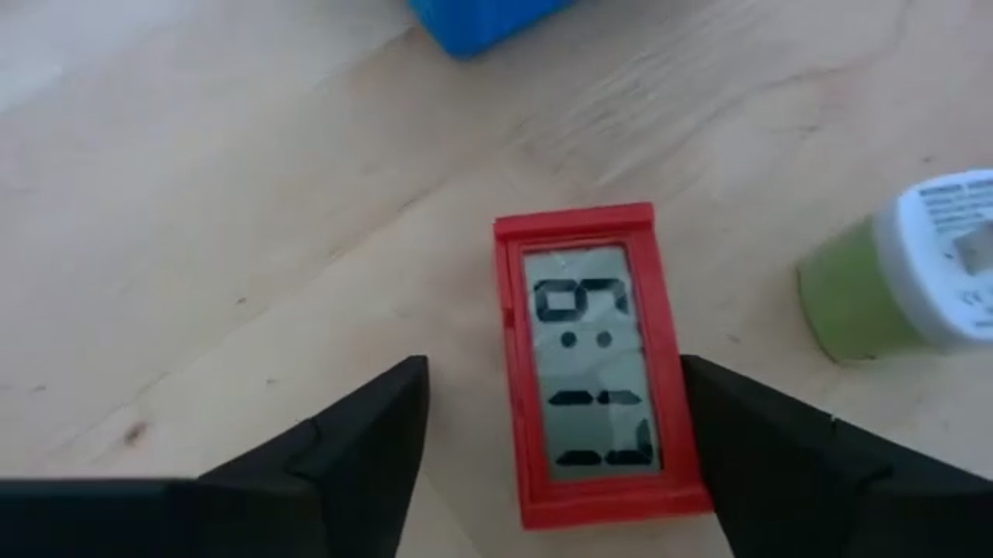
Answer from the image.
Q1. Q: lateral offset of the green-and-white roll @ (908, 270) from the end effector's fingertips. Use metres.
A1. 0.059m right.

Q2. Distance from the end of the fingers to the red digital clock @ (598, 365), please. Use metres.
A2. Roughly 0.021m.

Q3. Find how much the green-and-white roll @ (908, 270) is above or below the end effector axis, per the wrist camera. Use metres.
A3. 0.029m up.

